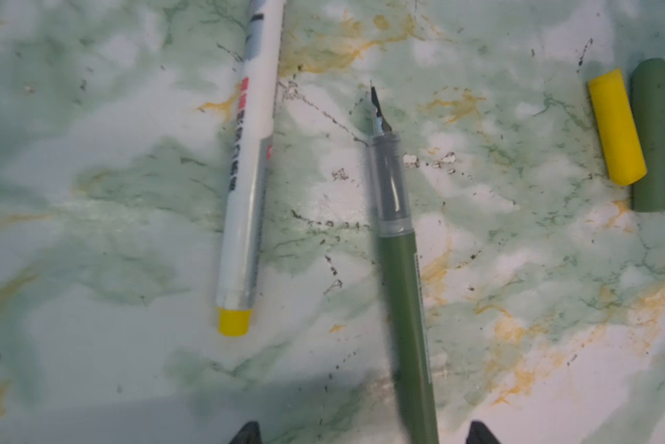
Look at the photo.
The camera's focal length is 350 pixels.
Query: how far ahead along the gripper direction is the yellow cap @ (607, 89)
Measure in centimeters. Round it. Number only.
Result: 8
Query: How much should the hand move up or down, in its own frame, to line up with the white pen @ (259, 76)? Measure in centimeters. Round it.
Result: 8 up
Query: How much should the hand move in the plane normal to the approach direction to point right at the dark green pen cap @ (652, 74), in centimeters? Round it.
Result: 12 to the right, 8 up
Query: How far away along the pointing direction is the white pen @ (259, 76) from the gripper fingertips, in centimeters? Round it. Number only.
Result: 4
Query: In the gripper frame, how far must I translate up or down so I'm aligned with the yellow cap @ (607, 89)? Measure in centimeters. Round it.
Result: 8 up
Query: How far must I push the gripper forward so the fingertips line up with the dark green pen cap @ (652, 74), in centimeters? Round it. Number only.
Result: 9
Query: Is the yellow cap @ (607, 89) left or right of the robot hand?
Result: right
